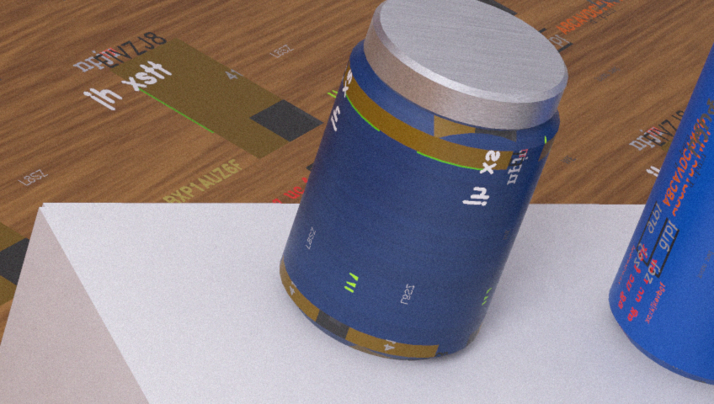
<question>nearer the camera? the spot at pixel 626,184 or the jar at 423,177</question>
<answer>The jar at 423,177</answer>
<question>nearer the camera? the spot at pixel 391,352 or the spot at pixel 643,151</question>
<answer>The spot at pixel 391,352</answer>
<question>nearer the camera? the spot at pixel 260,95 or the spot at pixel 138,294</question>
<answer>The spot at pixel 138,294</answer>
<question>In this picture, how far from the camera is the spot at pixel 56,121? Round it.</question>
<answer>1.6 metres</answer>
